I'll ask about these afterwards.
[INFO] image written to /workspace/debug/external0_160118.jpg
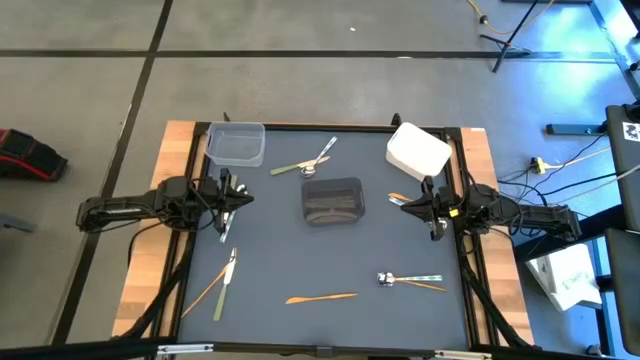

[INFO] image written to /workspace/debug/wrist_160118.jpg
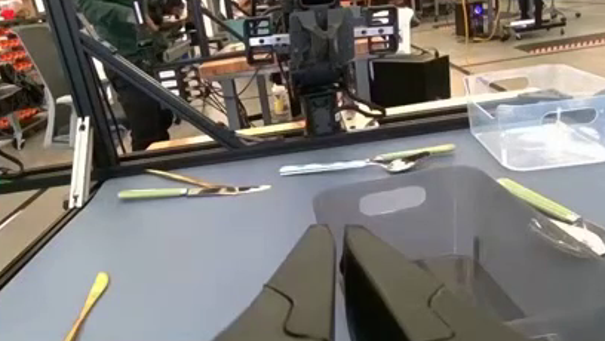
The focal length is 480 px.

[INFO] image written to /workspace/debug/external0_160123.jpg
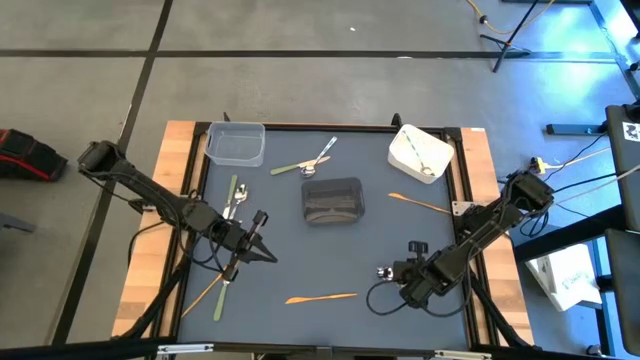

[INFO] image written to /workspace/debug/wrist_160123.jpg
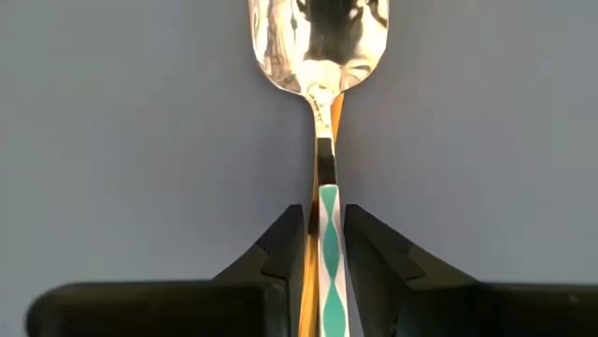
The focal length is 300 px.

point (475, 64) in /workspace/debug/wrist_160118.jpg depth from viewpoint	174.8 inches
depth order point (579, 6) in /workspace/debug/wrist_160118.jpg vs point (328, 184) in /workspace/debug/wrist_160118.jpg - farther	point (579, 6) in /workspace/debug/wrist_160118.jpg
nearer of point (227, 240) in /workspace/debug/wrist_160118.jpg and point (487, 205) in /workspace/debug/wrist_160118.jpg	point (487, 205) in /workspace/debug/wrist_160118.jpg
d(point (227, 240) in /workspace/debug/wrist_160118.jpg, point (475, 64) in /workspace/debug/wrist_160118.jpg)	172.4 inches
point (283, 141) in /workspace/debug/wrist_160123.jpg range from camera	4.5 inches
